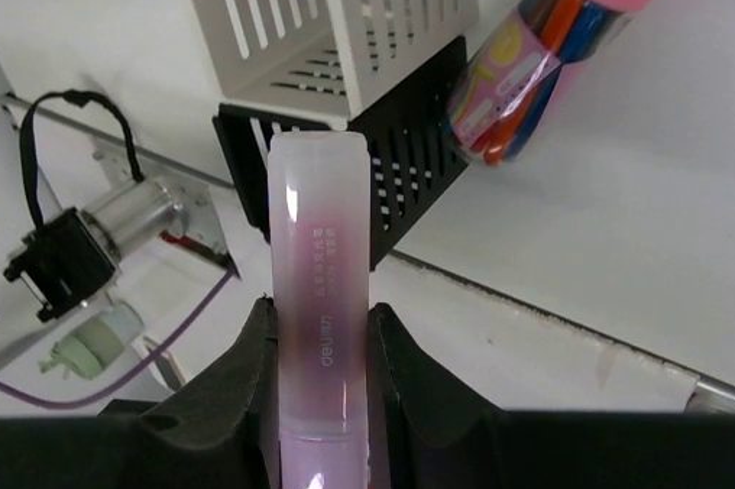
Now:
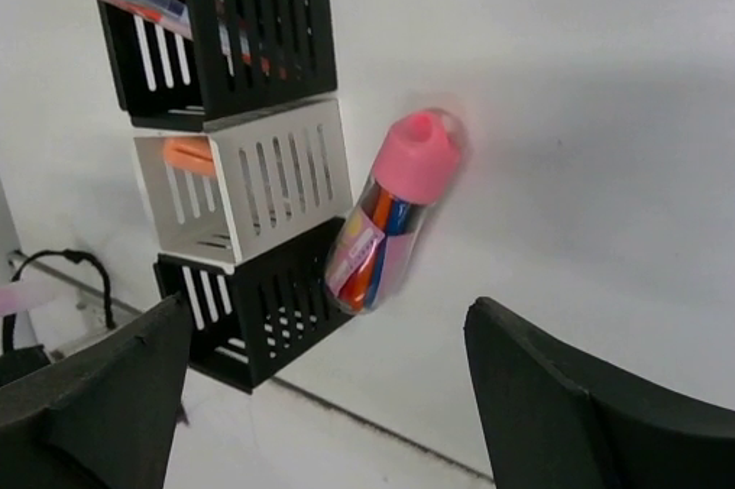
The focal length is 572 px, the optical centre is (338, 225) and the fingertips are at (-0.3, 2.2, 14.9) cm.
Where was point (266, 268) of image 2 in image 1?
[382, 117]
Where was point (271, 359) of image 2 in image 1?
[384, 232]
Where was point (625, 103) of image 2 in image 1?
out of view
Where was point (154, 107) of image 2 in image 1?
out of view
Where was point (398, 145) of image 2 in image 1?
out of view
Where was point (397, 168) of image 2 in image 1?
out of view
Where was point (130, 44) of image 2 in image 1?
out of view
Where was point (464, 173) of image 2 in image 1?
out of view
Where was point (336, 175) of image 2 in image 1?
out of view
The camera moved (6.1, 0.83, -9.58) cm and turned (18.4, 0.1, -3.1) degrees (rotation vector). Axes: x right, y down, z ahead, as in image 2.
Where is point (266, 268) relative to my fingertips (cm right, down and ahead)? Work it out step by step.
In image 1: (382, 117)
Lens distortion: small
Corrected for the turn = (382, 117) rotated by (-18.4, -0.1, 3.1) degrees = (381, 305)
Parallax in x = 381 - 266 = 115 px
Pixels from centre = 381 - 338 = 43 px
Depth = (focal length * move right - pixels from centre * move ahead) / parallax = (572 * 6.1 - 43 * (-9.58)) / 115 = (3489.2 - (-411.94)) / 115 = 3901.14 / 115 = 33.9 cm
Right of the camera = (x - centre x) * depth / focal length = (266 - 338) * 33.9 / 572 = -4.3 cm
Down from the camera = (y - centre y) * depth / focal length = (268 - 225) * 33.9 / 572 = 2.5 cm
From the fingertips = (right, down, depth) - fingertips = (-4.3, 2.5, 33.9) - (-0.3, 2.2, 14.9) = (-4.0, 0.3, 19.0) cm
Between the fingers? no
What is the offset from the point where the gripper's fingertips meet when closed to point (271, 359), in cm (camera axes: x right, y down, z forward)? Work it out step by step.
In image 1: (384, 232)
Lens distortion: small
Corrected for the turn = (384, 232) rotated by (-18.4, -0.1, 3.1) degrees = (380, 426)
Parallax in x = 380 - 271 = 109 px
Pixels from centre = 380 - 338 = 42 px
Depth = (focal length * move right - pixels from centre * move ahead) / parallax = (572 * 6.1 - 42 * (-9.58)) / 109 = (3489.2 - (-402.36)) / 109 = 3891.56 / 109 = 35.7 cm
Right of the camera = (x - centre x) * depth / focal length = (271 - 338) * 35.7 / 572 = -4.2 cm
Down from the camera = (y - centre y) * depth / focal length = (359 - 225) * 35.7 / 572 = 8.4 cm
From the fingertips = (right, down, depth) - fingertips = (-4.2, 8.4, 35.7) - (-0.3, 2.2, 14.9) = (-3.9, 6.2, 20.8) cm
Between the fingers? no
